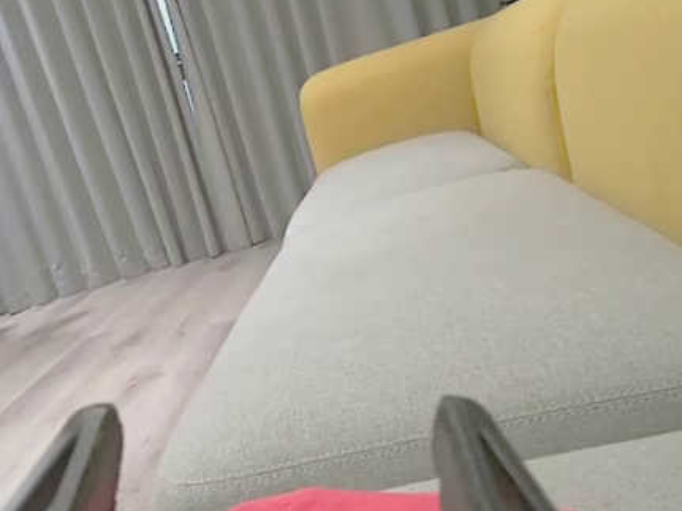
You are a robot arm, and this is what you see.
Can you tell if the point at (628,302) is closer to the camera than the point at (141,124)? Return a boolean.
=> true
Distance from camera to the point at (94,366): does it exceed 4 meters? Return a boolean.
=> false
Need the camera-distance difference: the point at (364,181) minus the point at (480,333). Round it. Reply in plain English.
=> 1.4 meters.
